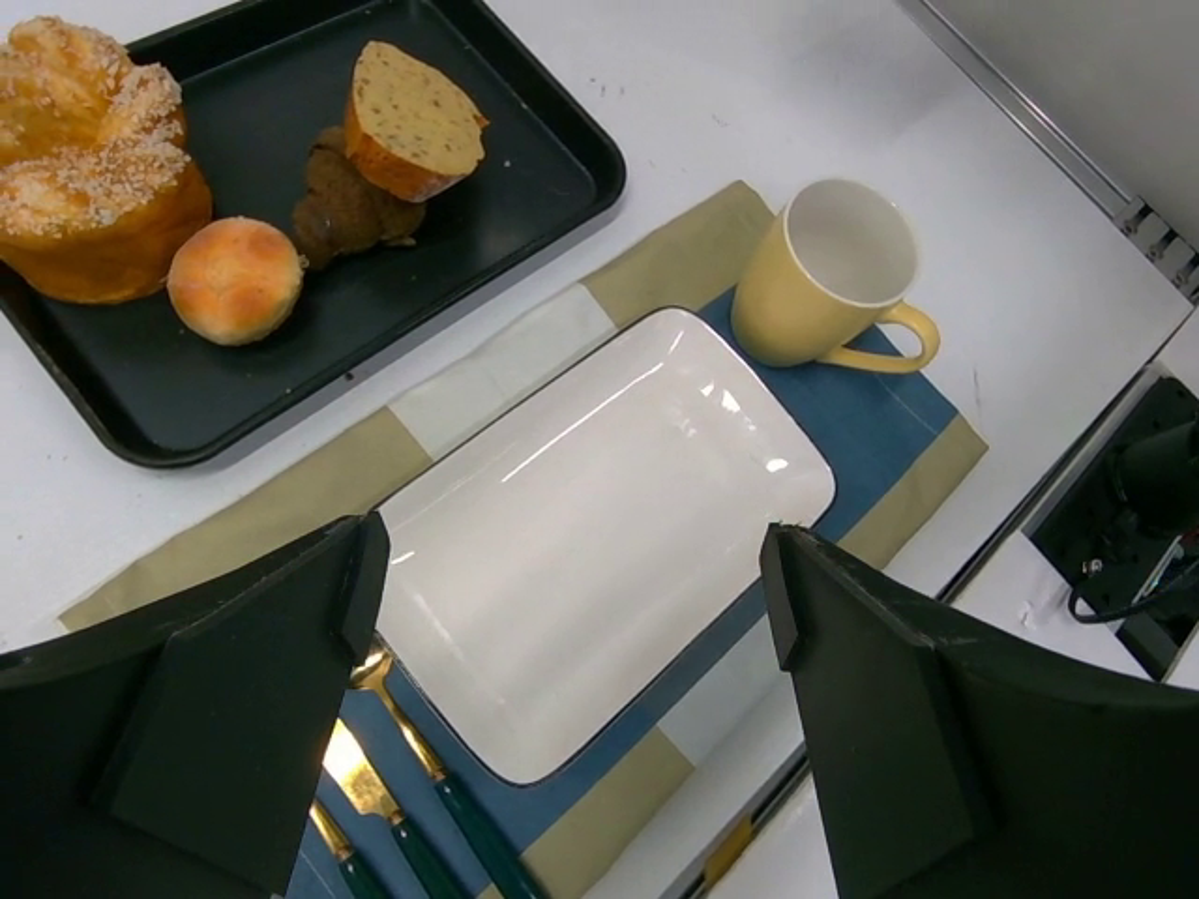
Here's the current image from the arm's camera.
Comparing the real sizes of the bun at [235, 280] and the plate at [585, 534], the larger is the plate.
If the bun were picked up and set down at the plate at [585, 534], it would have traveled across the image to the right.
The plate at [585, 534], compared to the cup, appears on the left side in the image.
